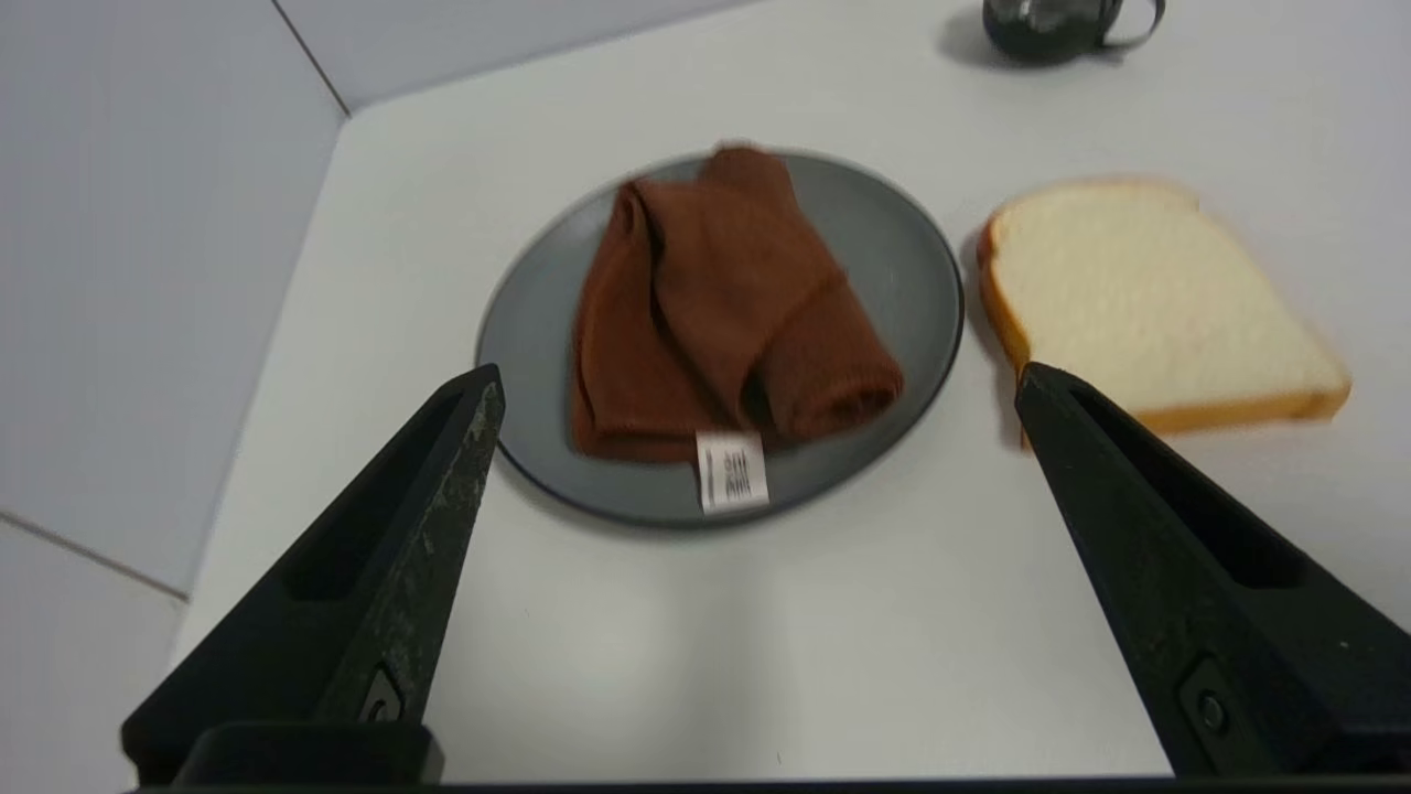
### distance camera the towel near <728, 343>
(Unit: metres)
~0.285 metres

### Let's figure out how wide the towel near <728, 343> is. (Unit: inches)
~4.6 inches

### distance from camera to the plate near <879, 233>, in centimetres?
~34.5 centimetres

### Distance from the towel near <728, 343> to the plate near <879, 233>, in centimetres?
~11.2 centimetres

